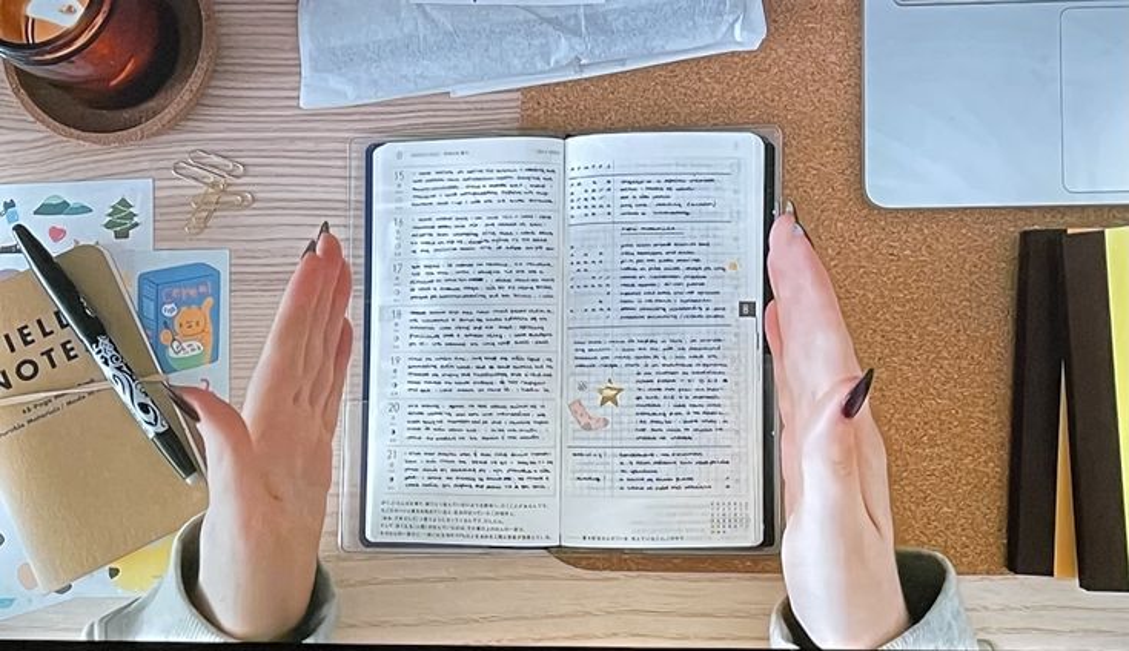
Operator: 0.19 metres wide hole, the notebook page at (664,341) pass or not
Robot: yes
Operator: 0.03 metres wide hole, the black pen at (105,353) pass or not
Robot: yes
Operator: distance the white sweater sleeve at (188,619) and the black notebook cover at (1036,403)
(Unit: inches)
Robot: 15.1 inches or so.
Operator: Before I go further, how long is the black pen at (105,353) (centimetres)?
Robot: It's 14.0 centimetres long.
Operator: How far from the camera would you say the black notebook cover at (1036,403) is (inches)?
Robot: Looks like 32.3 inches.
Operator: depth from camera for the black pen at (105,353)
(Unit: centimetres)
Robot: 83.7 centimetres.
